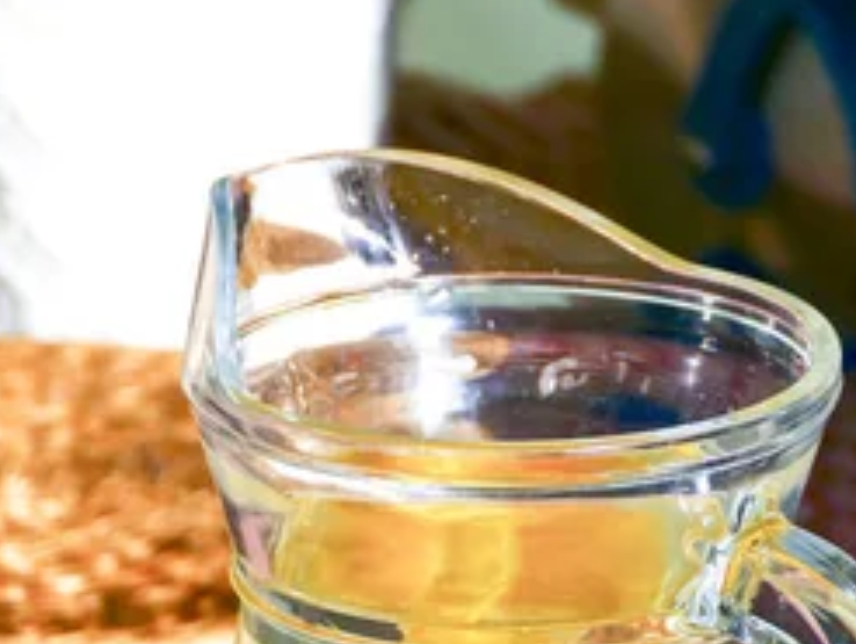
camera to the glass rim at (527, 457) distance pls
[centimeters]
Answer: 66.9 cm
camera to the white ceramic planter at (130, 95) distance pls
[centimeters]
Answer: 114.1 cm
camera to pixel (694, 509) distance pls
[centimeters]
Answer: 67.9 cm
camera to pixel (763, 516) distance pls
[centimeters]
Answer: 68.7 cm
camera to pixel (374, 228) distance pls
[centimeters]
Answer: 75.5 cm
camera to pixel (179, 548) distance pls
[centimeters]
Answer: 102.0 cm
